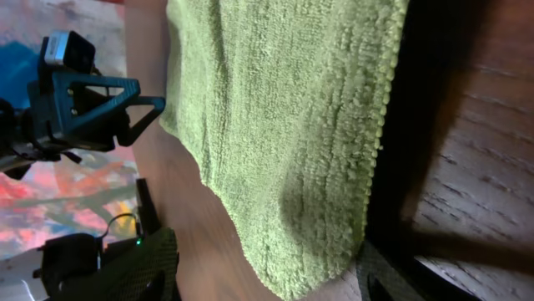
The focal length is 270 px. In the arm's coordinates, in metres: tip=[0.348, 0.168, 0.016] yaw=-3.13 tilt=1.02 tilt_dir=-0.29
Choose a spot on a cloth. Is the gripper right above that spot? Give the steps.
Cloth: pixel (282, 63)
Where the gripper would land: (292, 239)
Gap right in the image ≈ -0.030 m
Gap up in the image ≈ 0.067 m
Image right, in the arm's axes = (cos(yaw), sin(yaw)) = (cos(-3.13), sin(-3.13)) = (-1.000, -0.012)
Image up, in the arm's axes = (-sin(yaw), cos(yaw)) = (0.012, -1.000)
Move = gap right × image right + gap up × image up = -0.030 × (-1.000, -0.012) + 0.067 × (0.012, -1.000) = (0.031, -0.067) m
New position = tip + move = (0.348, 0.168) + (0.031, -0.067) = (0.379, 0.101) m
Distance to move = √(0.031² + (-0.067)²) = 0.074 m
Lined up (within 0.02 m)? 0.074 ≥ 0.02, so no
